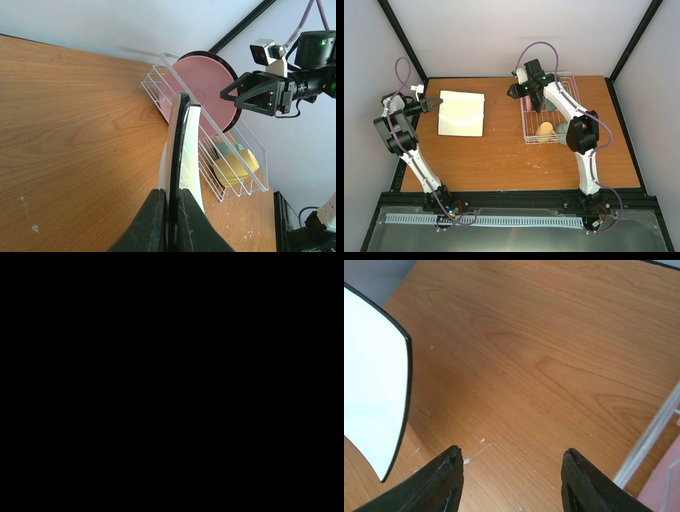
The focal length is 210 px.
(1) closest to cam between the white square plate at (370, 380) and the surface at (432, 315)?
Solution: That would be the white square plate at (370, 380).
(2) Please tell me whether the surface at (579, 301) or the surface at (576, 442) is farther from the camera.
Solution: That's the surface at (579, 301).
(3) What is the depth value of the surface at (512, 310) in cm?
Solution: Approximately 34.3 cm.
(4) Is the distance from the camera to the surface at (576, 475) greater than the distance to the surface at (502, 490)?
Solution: No.
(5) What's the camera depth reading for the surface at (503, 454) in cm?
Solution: It's 27.9 cm away.
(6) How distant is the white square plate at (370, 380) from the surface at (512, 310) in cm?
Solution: Close to 23.1 cm.
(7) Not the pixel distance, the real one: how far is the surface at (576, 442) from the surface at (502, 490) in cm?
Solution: It's about 11.4 cm.
